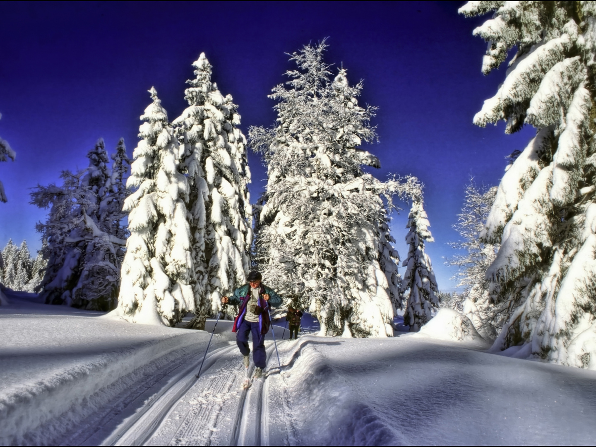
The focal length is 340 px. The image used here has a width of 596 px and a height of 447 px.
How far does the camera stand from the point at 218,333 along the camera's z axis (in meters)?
16.8

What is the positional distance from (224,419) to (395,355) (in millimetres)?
4696

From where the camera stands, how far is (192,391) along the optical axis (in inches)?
218

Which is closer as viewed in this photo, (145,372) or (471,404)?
(471,404)

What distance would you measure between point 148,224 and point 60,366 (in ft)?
34.3

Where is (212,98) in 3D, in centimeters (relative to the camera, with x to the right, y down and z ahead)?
(-510, -744, 2018)

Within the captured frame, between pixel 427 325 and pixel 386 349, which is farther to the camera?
pixel 427 325

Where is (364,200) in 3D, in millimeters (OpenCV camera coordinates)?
(2705, -920, 13754)

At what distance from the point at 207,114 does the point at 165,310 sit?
38.1ft

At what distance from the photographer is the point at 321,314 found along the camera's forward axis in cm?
1379

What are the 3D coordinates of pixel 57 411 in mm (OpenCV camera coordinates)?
(-2968, 2317, 4167)

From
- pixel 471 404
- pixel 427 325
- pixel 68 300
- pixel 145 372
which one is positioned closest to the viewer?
pixel 471 404

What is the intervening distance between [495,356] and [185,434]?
6694 mm

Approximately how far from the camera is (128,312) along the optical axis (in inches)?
555

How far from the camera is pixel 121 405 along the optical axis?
190 inches

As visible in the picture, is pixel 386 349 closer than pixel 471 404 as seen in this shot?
No

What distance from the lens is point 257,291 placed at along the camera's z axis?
6.88 m

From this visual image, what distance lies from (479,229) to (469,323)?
34.9 feet

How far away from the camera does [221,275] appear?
18.7 metres

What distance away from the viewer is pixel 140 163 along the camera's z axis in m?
15.4

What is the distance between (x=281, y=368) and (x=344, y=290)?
678 cm

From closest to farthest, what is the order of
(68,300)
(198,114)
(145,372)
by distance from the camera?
(145,372) < (198,114) < (68,300)

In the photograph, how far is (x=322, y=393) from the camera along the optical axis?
4.98 metres
